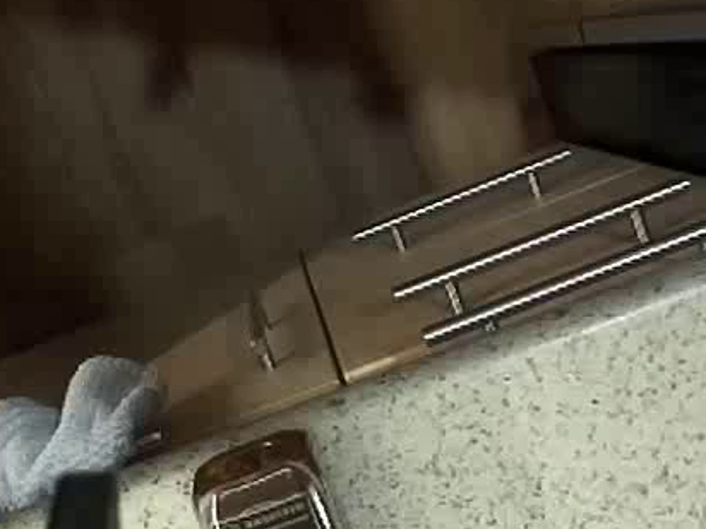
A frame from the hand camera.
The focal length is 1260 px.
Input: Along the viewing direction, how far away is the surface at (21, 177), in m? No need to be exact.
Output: 1.42m
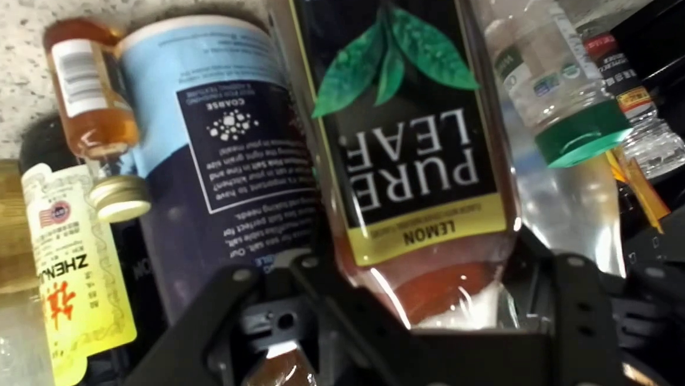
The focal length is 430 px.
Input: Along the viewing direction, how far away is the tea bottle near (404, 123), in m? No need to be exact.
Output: 0.13m
